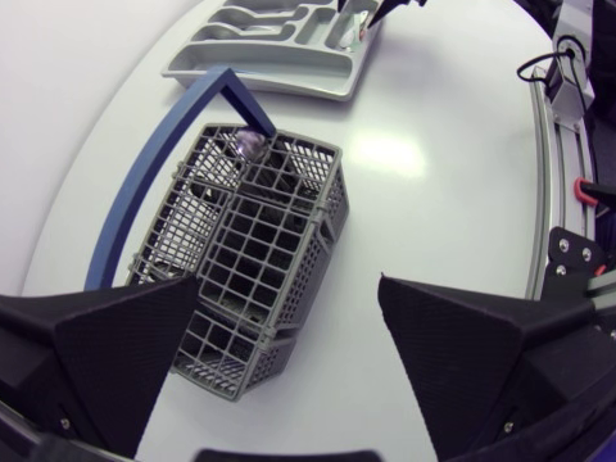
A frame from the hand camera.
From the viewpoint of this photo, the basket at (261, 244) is 22.8 cm away.
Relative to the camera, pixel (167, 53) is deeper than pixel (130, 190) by 41.8 cm.
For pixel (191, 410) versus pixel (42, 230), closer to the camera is pixel (191, 410).
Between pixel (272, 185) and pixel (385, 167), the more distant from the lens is pixel (385, 167).
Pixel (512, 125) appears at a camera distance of 32.1 cm.
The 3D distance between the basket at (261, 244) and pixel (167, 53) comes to 62.7 cm.
